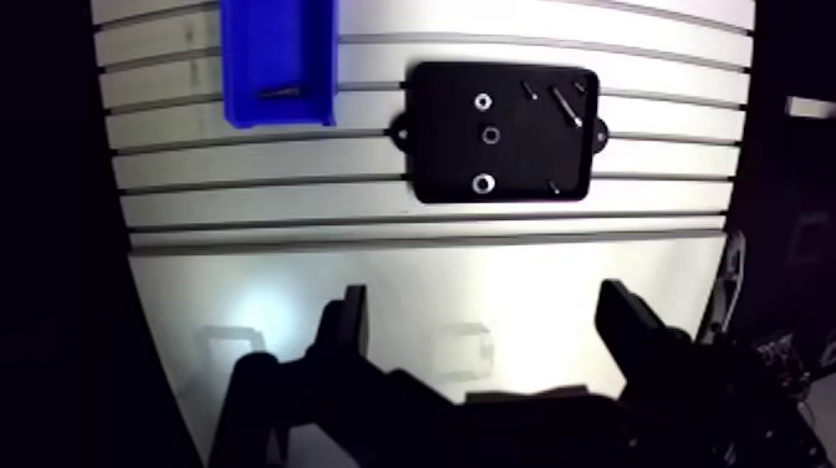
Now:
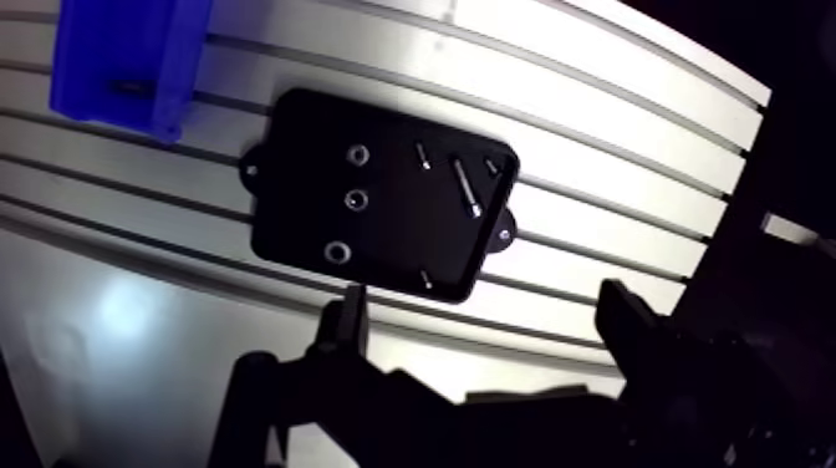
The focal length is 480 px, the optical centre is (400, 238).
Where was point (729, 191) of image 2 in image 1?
[748, 64]
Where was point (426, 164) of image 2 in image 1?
[534, 96]
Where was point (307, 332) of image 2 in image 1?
[471, 260]
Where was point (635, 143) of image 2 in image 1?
[670, 45]
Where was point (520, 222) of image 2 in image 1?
[610, 125]
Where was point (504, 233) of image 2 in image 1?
[600, 136]
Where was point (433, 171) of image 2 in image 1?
[539, 100]
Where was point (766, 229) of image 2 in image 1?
[791, 112]
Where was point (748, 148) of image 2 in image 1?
[752, 28]
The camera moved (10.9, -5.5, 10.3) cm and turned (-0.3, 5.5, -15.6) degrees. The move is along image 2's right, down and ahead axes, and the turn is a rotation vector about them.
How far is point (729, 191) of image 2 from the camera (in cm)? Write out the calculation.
Match in image 1: (748, 64)
Lens distortion: too large to triangulate
Estimated depth ≈ 40.0 cm
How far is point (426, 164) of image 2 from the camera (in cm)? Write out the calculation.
Match in image 1: (534, 96)
Lens distortion: too large to triangulate
Estimated depth ≈ 38.0 cm
